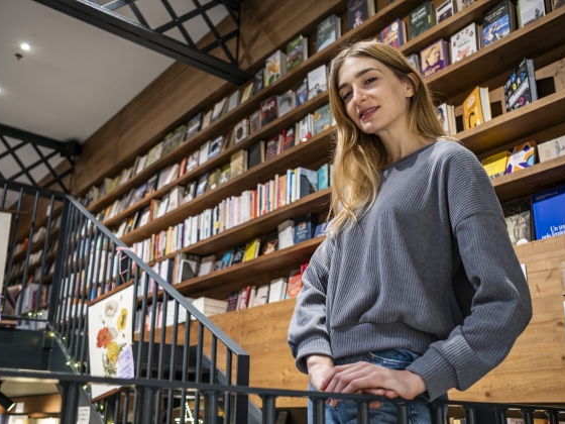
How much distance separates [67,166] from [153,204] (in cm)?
297

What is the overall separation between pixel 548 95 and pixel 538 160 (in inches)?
10.4

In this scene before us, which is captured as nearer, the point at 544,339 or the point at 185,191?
the point at 544,339

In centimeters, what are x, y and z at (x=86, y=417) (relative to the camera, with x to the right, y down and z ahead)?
(-97, 102, 284)

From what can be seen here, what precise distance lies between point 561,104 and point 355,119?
136 centimetres

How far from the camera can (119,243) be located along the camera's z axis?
3080 millimetres

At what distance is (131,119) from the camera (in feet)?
19.3

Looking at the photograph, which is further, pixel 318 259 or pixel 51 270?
pixel 51 270

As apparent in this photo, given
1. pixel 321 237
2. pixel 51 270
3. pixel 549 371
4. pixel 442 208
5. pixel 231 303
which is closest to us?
pixel 442 208

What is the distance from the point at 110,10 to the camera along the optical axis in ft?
12.3

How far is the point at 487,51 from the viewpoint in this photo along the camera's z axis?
8.15 ft

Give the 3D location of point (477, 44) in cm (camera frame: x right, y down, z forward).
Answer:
(89, -76, 264)

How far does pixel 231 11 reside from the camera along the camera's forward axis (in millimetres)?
4568

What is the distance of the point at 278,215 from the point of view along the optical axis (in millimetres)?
3404

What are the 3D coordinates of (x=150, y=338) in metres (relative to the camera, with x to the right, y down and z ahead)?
(-0.59, 0.57, 2.57)

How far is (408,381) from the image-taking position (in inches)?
32.8

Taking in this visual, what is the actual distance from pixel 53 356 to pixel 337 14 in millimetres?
2789

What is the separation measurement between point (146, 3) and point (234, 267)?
2.41 meters

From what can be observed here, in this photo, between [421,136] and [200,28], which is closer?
[421,136]

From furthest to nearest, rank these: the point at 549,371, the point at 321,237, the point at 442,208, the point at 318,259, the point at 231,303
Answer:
the point at 231,303, the point at 321,237, the point at 549,371, the point at 318,259, the point at 442,208

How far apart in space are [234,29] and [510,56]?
2603mm

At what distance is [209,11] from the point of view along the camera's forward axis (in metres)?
4.75

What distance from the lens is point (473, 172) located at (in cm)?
97
